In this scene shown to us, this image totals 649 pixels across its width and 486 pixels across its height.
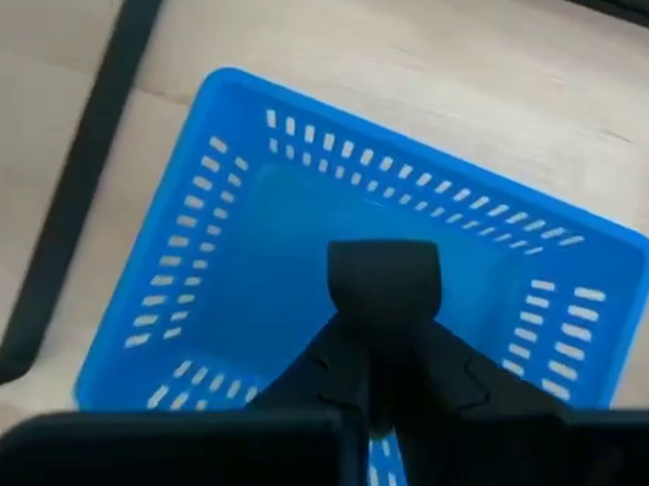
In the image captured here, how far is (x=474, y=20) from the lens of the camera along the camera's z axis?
0.201 m

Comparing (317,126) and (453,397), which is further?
(317,126)

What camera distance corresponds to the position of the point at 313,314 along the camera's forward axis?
19.2 centimetres

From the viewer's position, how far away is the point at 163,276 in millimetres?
152

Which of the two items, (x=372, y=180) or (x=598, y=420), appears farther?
(x=372, y=180)

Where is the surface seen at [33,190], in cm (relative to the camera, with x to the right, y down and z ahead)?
(-12.1, -2.2, 19.4)

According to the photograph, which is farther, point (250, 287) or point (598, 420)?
point (250, 287)

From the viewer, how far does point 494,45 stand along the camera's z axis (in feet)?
0.659

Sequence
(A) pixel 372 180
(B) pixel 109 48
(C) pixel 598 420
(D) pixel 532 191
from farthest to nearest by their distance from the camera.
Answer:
1. (B) pixel 109 48
2. (A) pixel 372 180
3. (D) pixel 532 191
4. (C) pixel 598 420

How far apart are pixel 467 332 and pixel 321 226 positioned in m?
0.076

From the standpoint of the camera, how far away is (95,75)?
19.6cm

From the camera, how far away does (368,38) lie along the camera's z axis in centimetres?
20.0

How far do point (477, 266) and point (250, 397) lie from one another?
0.108 meters

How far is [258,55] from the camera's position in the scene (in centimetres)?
19.8

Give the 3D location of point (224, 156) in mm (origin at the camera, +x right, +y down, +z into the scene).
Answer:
(-35, -31, 162)

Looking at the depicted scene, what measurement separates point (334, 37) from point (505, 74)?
0.078 meters

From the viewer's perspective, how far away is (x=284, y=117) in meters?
0.151

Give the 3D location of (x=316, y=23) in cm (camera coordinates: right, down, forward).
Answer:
(-0.4, -9.6, 19.9)

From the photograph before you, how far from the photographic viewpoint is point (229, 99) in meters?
0.145

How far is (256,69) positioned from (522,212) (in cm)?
12.5

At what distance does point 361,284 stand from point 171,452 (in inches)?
2.35

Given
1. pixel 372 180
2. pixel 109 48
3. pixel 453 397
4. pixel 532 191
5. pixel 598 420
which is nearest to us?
pixel 598 420

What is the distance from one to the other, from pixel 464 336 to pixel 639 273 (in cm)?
7.2
